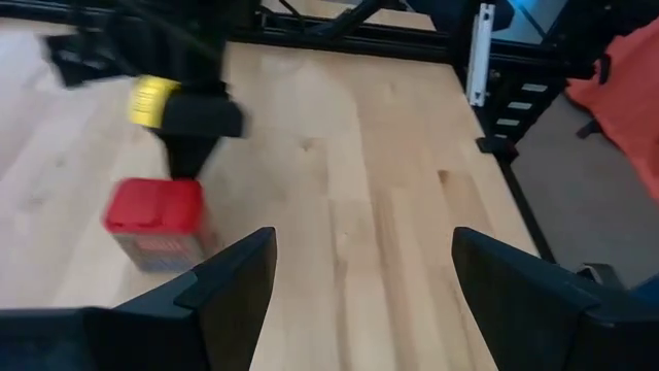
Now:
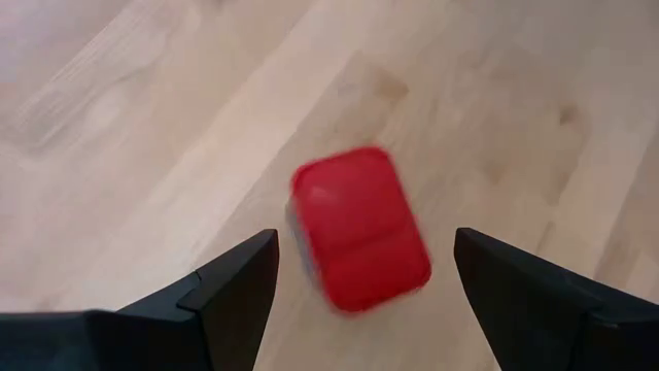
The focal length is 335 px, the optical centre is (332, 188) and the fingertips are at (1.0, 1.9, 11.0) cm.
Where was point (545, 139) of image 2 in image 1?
[301, 163]
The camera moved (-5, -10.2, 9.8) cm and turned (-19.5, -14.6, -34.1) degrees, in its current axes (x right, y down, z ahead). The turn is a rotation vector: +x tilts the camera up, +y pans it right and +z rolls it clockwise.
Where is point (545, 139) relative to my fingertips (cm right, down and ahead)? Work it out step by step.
Match in image 1: (301, 163)
Lens distortion: small
Corrected for the turn = (301, 163) rotated by (19.5, 14.6, 34.1) degrees = (441, 57)
Parallax in x = 441 - 545 = -104 px
Pixels from centre = 441 - 332 = 109 px
Depth = (focal length * move right - pixels from centre * move ahead) / parallax = (335 * (-5) - 109 * 9.8) / (-104) = (-1675 - 1068.2) / (-104) = -2743.2 / (-104) = 26.4 cm
Right of the camera ≈ 17.0 cm
Down from the camera ≈ -3.9 cm
From the fingertips = (right, down, depth) - fingertips = (17.0, -3.9, 26.4) - (1.0, 1.9, 11.0) = (16.0, -5.8, 15.4) cm
Between the fingers? no
